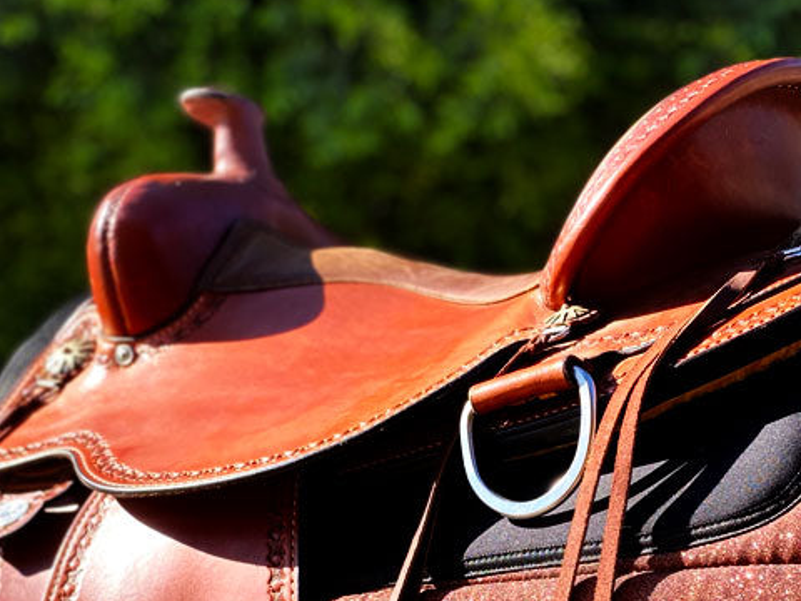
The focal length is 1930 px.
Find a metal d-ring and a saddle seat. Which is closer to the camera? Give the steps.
Metal d-ring: at (561, 481), depth ≈ 96.8 cm
Saddle seat: at (401, 328), depth ≈ 116.3 cm
Compare the depths: 96.8 < 116.3
Closer: metal d-ring
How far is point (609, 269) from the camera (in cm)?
104.6
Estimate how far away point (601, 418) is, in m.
0.985
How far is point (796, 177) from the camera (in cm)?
108.7
